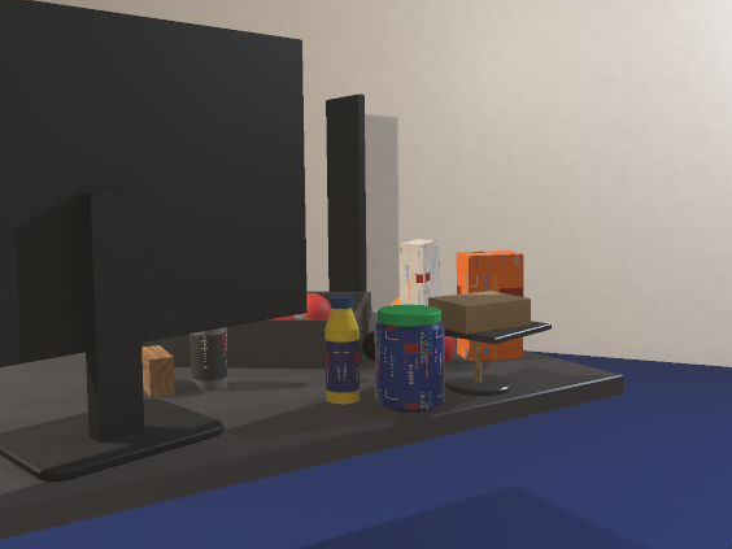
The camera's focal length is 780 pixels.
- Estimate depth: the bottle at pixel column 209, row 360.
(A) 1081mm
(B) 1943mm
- (A) 1081mm
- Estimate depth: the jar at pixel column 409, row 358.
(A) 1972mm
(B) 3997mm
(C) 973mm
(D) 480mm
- (C) 973mm
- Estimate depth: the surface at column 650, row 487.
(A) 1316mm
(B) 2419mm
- (B) 2419mm
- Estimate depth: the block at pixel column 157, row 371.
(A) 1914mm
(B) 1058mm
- (B) 1058mm
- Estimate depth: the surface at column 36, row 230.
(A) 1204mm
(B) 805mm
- (B) 805mm
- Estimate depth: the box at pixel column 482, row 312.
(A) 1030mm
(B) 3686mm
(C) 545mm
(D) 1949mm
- (A) 1030mm
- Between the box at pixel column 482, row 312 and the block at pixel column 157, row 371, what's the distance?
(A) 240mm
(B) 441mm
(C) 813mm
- (B) 441mm
